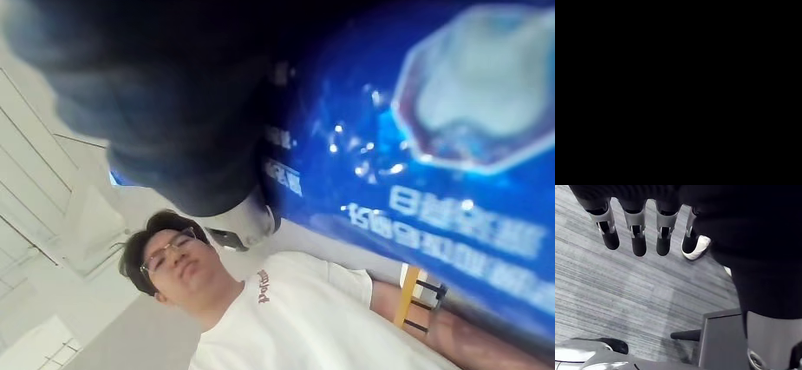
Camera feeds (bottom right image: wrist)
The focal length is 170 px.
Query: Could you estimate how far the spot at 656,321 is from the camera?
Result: roughly 66.7 centimetres
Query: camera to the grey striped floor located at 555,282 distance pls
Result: roughly 54.0 centimetres
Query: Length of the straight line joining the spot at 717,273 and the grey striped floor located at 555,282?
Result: roughly 69.6 centimetres
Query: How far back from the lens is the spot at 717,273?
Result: roughly 87.0 centimetres
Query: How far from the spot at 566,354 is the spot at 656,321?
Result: roughly 43.3 centimetres
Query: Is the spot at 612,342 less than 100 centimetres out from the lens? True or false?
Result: true
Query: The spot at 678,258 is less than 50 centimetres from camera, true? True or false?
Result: false
